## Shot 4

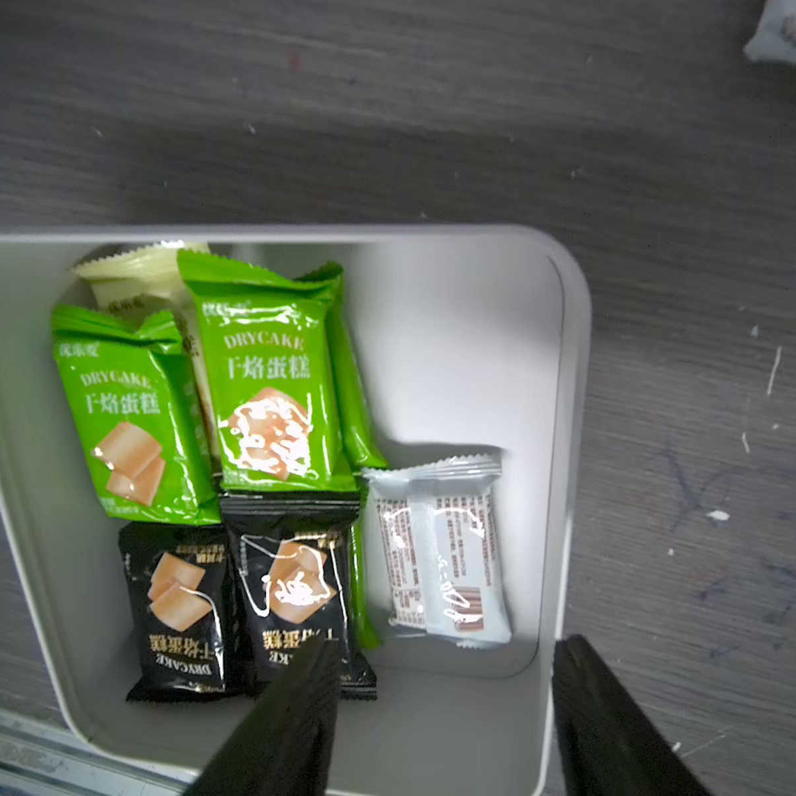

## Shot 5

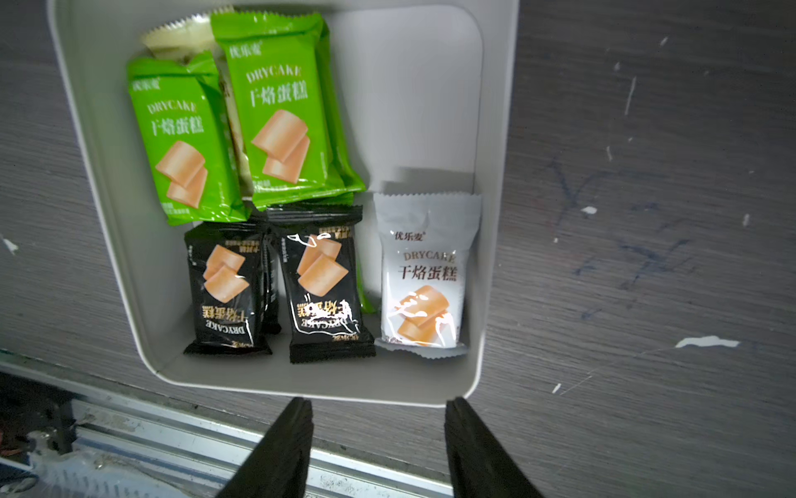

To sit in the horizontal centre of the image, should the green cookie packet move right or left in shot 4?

right

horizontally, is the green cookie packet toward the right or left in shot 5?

left

